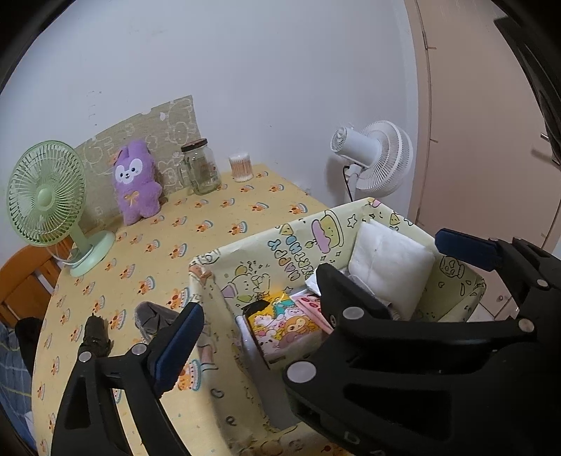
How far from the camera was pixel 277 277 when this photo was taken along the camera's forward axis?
0.686ft

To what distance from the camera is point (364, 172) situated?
67.7 cm

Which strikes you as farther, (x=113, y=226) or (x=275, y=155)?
(x=275, y=155)

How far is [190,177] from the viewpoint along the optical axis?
50.8cm

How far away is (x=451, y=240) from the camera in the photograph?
11.7cm

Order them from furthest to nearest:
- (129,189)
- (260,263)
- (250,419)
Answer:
(129,189) > (260,263) > (250,419)

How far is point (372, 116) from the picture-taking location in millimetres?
759

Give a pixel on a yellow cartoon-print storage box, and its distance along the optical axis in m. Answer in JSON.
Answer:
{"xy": [281, 246], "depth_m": 0.193}

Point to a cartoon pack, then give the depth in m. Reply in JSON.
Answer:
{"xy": [284, 326], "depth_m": 0.169}

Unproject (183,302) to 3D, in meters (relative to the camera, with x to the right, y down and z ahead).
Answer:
(-0.134, 0.077, 0.262)

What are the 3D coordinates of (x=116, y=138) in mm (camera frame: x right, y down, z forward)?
(-477, -308, 422)

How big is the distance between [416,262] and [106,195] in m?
0.754

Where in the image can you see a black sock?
(95, 333)

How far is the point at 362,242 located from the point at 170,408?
26.3 cm

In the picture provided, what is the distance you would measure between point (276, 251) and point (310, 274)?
0.054 m

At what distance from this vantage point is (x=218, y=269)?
0.181 metres

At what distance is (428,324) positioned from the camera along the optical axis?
53mm

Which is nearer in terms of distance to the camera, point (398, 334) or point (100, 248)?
point (398, 334)

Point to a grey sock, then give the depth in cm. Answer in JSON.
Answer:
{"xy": [154, 316], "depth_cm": 19.4}

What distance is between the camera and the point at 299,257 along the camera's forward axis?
209mm

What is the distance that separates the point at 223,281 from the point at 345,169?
61.9 centimetres
